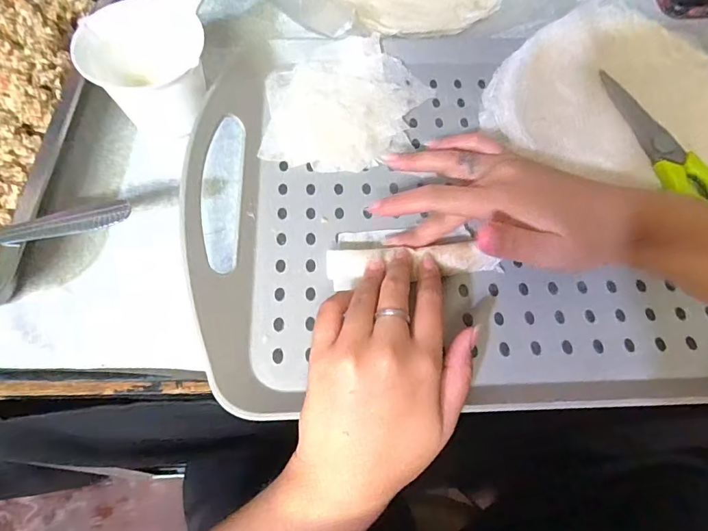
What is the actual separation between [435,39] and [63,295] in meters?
0.360

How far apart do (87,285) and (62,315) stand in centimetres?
2.4

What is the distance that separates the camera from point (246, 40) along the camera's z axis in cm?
37.9

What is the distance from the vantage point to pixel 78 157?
1.097 ft

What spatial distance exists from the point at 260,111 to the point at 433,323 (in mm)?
224

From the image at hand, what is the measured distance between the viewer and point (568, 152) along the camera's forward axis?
33.5cm

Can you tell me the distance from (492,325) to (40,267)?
12.18 inches

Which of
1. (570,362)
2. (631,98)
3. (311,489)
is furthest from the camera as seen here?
(631,98)

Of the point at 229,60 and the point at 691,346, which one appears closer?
the point at 691,346

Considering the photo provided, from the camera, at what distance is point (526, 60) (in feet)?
1.201

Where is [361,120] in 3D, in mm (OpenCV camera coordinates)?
(6, -116, 345)

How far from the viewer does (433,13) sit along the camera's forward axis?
40.1cm

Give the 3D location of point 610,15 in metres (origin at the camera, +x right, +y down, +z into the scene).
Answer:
(0.217, -0.212, 0.366)

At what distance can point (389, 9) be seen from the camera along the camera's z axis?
400 millimetres

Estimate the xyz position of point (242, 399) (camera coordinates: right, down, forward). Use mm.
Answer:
(-66, 79, 255)

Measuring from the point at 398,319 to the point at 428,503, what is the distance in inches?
16.10

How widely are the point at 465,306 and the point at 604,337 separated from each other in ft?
0.308

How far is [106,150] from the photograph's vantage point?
0.338m

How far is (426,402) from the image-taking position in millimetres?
221

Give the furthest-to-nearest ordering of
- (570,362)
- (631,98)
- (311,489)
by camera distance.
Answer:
(631,98) → (570,362) → (311,489)

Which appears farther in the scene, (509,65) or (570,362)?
(509,65)

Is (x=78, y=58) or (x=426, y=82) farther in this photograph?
(x=426, y=82)

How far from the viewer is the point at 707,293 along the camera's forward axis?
0.869ft
